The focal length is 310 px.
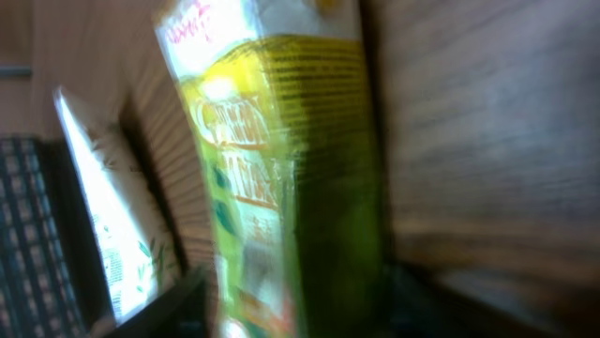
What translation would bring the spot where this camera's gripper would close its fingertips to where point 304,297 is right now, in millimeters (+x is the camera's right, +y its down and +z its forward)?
(2, -2, -17)

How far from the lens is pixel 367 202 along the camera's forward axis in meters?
0.084

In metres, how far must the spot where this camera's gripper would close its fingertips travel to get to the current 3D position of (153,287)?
0.152

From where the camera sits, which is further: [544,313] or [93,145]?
[93,145]

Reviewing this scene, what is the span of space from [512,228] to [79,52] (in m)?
0.415

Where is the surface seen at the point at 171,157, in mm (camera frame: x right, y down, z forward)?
(-86, -7, 206)

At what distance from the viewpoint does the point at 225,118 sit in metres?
0.084

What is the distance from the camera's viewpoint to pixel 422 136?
82 mm

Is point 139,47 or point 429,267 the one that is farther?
point 139,47

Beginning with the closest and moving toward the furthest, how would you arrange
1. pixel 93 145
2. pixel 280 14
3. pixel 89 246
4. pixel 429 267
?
pixel 280 14
pixel 429 267
pixel 93 145
pixel 89 246

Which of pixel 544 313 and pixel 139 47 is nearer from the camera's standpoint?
pixel 544 313

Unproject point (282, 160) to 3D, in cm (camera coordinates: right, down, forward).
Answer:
(-0.4, -0.2, 7.2)

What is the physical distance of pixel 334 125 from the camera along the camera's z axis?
76 mm

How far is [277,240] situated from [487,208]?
53mm

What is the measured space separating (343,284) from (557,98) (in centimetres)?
6.4

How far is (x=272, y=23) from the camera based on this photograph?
0.067 m

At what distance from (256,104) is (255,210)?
0.029 meters

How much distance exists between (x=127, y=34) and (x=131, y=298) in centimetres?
18.6

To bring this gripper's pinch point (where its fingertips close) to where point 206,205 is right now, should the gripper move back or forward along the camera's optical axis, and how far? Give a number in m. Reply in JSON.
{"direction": "forward", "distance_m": 0.087}

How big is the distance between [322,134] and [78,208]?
22.75 inches

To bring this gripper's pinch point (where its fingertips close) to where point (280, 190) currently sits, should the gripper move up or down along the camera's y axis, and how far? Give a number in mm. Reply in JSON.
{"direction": "up", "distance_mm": 29}

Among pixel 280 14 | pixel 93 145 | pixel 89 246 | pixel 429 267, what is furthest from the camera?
pixel 89 246

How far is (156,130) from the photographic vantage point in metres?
0.216

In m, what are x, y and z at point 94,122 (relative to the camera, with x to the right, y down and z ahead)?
(-0.144, -0.032, 0.213)

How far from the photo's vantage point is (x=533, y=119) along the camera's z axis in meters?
0.064

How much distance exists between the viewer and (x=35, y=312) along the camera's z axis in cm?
44.5

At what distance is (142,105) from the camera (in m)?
0.226
